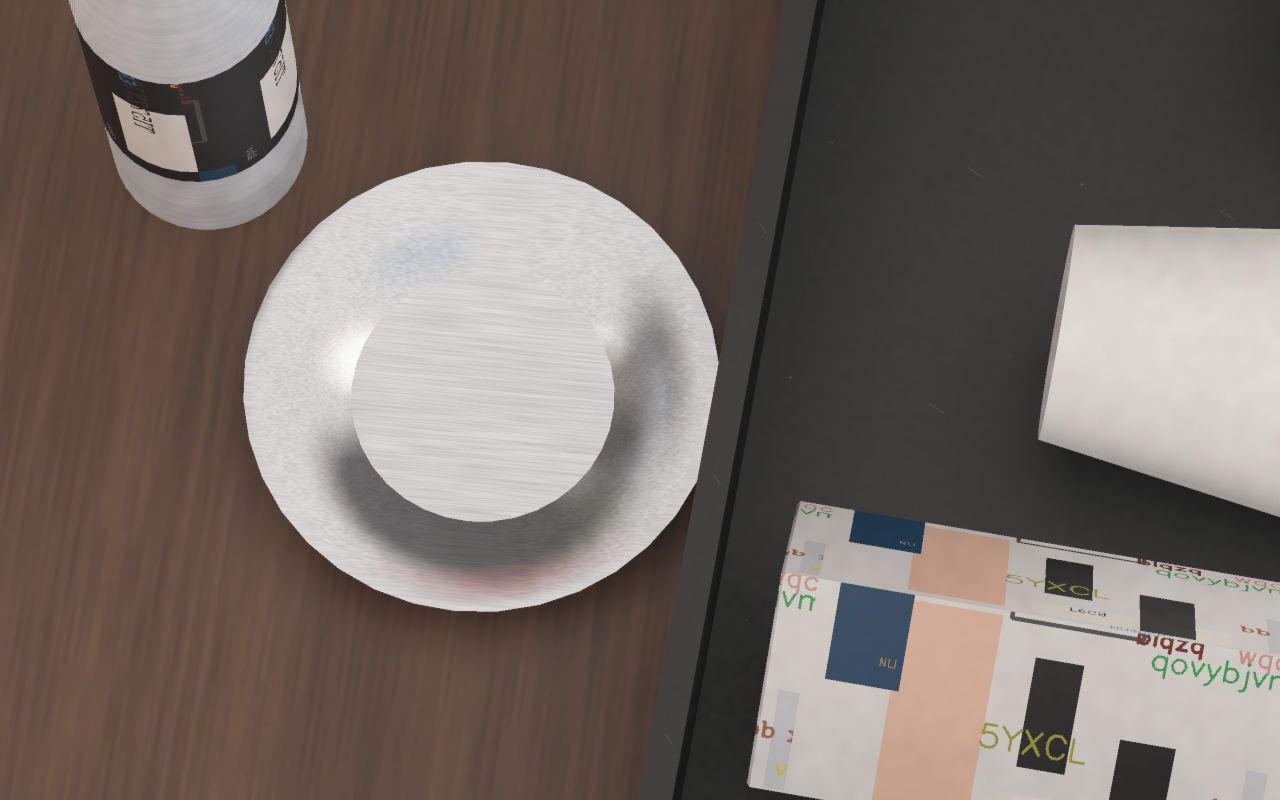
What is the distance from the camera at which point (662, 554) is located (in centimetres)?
139.0

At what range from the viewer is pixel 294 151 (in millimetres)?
1412

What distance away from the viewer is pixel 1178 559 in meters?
1.39

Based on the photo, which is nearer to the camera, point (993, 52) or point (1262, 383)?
point (1262, 383)

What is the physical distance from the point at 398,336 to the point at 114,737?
14.8 centimetres

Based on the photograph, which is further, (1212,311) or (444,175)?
(444,175)

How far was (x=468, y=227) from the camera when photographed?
141.3 cm

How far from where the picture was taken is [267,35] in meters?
1.32

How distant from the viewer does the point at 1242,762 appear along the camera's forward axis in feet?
4.24

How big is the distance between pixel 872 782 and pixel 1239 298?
0.568 feet

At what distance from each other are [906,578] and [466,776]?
6.11 inches

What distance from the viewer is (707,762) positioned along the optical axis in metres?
1.37

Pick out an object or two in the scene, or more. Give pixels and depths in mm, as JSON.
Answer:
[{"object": "plate", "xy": [480, 386], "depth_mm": 1403}]

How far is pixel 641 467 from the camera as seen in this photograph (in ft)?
4.55

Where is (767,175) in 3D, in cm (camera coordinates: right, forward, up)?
(3.7, 134.9, 6.5)

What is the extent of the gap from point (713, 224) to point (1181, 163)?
14.5 cm

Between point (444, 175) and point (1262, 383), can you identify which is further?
point (444, 175)

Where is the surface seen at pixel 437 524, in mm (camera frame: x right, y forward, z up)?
(-60, 1387, -37)
